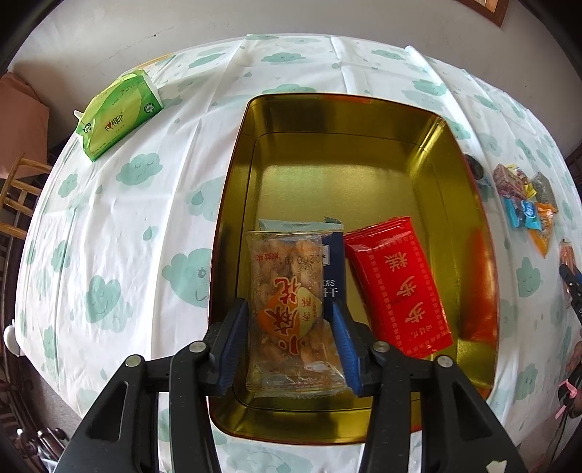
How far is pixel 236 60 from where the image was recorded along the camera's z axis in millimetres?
261

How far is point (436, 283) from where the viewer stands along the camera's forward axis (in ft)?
0.494

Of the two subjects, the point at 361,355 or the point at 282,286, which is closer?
the point at 361,355

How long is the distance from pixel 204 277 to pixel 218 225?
2.47 inches

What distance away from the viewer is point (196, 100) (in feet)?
0.755

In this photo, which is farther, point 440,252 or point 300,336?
point 440,252

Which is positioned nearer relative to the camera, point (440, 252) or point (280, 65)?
point (440, 252)

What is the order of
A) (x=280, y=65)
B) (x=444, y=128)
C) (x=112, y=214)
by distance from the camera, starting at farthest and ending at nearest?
(x=280, y=65), (x=112, y=214), (x=444, y=128)

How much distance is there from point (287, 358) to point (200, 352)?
0.055 m

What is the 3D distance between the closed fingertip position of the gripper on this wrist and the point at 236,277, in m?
0.042

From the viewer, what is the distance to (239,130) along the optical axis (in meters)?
0.140

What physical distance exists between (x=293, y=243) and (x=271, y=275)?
0.023 m

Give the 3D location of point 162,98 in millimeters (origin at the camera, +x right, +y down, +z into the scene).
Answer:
(-197, -230, 248)

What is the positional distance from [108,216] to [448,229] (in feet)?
1.125

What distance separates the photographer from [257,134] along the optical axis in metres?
0.181

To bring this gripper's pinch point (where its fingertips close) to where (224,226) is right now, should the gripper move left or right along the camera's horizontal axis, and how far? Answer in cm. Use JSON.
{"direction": "left", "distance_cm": 3.7}

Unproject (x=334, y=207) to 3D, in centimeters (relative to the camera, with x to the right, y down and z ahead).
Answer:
(3.6, -3.2, 17.5)

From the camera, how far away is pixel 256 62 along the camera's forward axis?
0.259 metres

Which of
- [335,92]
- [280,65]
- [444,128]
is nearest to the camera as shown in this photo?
[444,128]

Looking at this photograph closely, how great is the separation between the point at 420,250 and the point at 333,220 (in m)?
0.070

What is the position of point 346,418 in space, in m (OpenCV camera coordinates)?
(0.041, 0.122, 0.122)

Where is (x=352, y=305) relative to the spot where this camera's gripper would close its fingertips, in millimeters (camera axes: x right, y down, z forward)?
(45, 6, 21)

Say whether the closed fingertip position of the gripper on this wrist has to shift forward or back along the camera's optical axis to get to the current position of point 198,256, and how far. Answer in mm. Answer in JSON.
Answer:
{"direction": "forward", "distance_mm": 38}

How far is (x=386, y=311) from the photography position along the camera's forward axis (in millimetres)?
134

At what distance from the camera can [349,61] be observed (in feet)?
0.831

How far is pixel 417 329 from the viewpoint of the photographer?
0.128 m

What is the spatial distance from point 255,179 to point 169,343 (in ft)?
0.501
